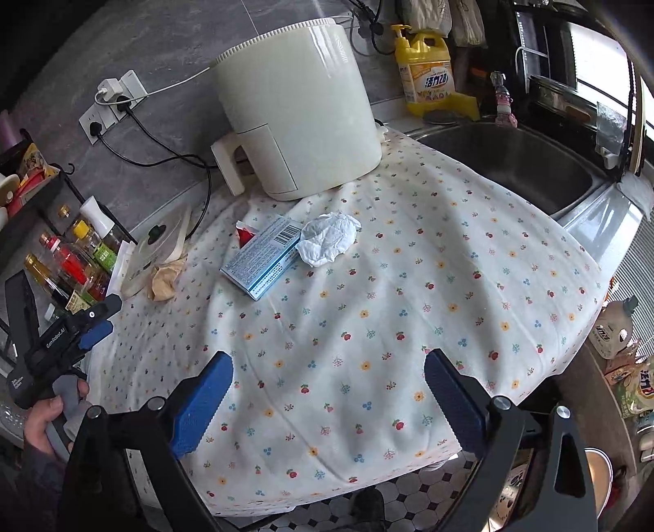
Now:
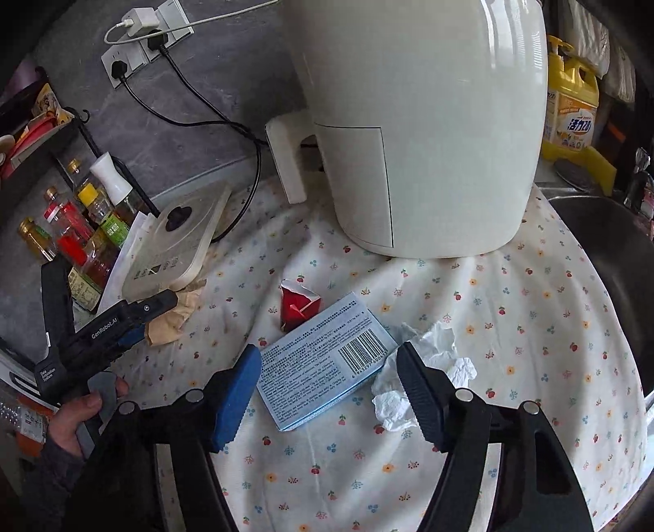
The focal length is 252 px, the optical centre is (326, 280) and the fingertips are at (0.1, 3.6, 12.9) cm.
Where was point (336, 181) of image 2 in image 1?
[256, 164]
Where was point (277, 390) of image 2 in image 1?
[242, 270]
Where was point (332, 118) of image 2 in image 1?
[244, 127]
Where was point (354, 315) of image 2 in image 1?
[280, 223]
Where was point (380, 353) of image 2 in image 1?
[297, 231]
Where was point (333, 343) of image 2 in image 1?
[270, 237]
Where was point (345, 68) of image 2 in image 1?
[245, 100]
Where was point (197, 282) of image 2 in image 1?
[181, 257]
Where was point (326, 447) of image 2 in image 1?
[281, 299]
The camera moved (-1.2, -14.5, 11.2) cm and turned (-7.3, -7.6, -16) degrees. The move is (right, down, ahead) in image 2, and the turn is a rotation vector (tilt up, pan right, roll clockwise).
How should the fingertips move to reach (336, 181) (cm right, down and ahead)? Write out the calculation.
Same point in image 1: (256, 164)
Lens distortion: too large to triangulate
Estimated depth ≈ 19.9 cm
Right of the camera ≈ 0.8 cm
Down from the camera ≈ -8.3 cm
Offset = (right, down, depth) - fingertips = (0.8, -8.3, 19.9) - (0.1, 3.6, 12.9) = (0.7, -11.9, 7.0) cm
Would closing now pinch that exact spot? no
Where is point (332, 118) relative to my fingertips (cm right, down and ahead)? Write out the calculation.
Same point in image 1: (244, 127)
Lens distortion: too large to triangulate
Estimated depth ≈ 14.4 cm
Right of the camera ≈ 0.4 cm
Down from the camera ≈ -10.9 cm
Offset = (right, down, depth) - fingertips = (0.4, -10.9, 14.4) - (0.1, 3.6, 12.9) = (0.3, -14.5, 1.5) cm
Would closing now pinch that exact spot? no
